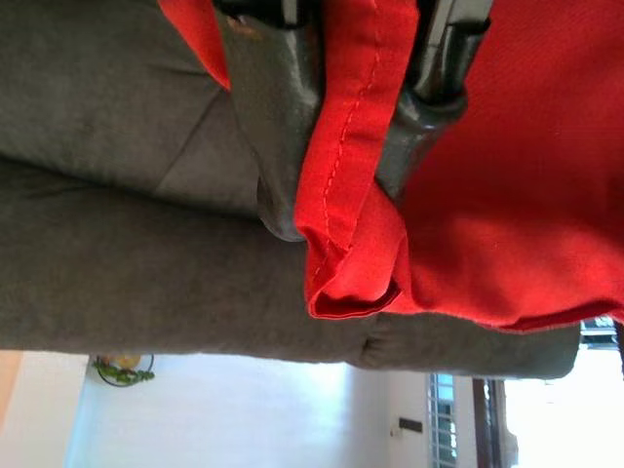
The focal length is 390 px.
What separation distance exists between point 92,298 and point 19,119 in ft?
0.719

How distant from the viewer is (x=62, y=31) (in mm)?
431

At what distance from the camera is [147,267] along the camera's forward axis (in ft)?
1.596

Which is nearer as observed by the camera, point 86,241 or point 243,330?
point 86,241

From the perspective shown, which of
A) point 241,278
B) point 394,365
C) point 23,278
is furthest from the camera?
point 394,365

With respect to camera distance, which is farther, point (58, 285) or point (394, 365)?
point (394, 365)

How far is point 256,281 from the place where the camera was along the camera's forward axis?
56.1 cm

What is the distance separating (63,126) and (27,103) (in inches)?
1.55

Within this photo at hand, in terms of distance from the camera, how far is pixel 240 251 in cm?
55.5

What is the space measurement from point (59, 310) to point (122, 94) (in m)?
0.267

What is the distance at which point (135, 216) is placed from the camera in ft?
1.616

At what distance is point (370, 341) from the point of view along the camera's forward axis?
72.9 cm

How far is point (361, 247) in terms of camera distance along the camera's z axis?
0.069m

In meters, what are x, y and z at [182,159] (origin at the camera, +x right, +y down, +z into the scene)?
(-0.179, -0.101, 0.520)

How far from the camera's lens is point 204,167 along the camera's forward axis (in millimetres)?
535

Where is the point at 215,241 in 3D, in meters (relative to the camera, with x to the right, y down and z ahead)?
(-0.139, 0.010, 0.540)

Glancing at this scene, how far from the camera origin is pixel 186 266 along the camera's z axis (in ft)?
1.676

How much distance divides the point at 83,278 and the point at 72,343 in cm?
8.9

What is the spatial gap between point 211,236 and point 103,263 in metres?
0.137

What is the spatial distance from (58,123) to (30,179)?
0.240 feet

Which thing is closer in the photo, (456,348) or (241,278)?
(241,278)

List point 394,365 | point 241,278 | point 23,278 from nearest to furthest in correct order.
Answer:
point 23,278
point 241,278
point 394,365

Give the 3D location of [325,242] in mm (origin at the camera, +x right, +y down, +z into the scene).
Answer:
(2, 1, 69)
